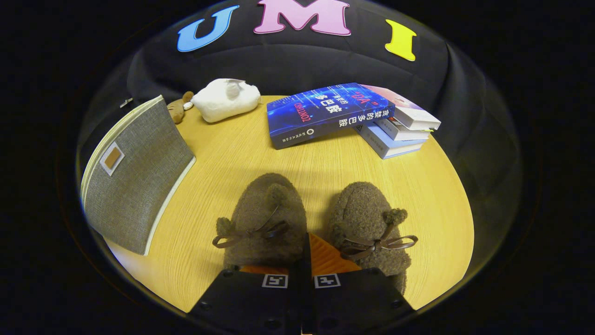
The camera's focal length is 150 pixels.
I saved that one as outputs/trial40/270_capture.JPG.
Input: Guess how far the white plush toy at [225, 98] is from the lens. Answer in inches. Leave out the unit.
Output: 11.8
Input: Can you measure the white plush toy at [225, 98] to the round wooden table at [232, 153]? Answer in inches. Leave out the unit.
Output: 6.8
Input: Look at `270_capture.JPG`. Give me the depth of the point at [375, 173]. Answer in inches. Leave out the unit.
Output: 10.0
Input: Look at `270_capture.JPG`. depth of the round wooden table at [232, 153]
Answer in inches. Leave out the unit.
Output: 11.1
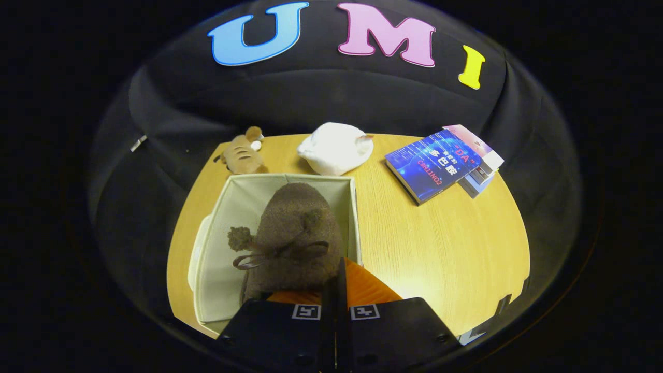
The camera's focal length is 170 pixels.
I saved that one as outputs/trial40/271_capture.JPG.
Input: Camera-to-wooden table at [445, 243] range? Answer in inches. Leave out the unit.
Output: 12.5
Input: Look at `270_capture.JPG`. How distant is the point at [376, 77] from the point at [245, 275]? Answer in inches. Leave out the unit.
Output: 28.9
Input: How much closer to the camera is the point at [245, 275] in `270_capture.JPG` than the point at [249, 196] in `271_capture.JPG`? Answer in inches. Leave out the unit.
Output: 7.6
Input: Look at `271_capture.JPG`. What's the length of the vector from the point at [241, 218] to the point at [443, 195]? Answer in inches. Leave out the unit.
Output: 19.0
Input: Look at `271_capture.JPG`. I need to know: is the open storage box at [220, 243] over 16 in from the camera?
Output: No.
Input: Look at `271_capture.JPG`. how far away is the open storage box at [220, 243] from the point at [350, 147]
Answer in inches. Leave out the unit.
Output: 12.9
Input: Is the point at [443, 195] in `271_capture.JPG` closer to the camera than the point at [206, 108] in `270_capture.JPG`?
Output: No.
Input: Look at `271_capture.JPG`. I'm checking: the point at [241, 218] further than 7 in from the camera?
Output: Yes.
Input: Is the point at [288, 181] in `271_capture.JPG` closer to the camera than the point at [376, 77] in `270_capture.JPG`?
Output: Yes.
